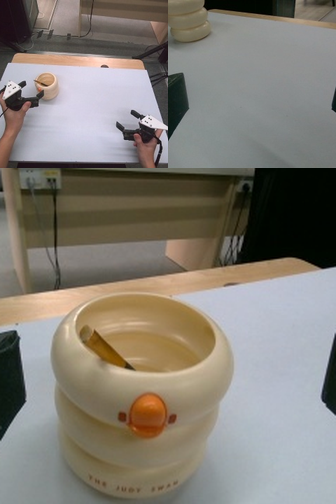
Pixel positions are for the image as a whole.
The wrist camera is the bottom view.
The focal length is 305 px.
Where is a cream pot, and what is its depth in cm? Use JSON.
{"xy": [142, 392], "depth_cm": 13.6}
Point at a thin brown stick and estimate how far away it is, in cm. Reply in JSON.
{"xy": [104, 349], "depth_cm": 13.9}
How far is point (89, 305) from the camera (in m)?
0.185
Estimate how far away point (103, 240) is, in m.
1.568
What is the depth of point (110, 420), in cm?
14.4
